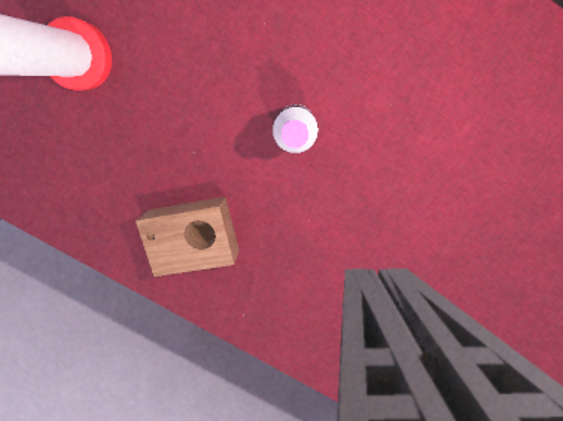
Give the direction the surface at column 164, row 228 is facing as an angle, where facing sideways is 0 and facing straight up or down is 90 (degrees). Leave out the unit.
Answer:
90
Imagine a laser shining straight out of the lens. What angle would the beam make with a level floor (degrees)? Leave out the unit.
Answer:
71
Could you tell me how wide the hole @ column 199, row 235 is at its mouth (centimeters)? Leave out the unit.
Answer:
4.5
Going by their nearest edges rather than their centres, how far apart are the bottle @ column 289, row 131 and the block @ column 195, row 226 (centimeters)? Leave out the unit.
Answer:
12.2
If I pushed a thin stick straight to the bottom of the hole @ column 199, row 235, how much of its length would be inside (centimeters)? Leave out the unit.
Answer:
4.4
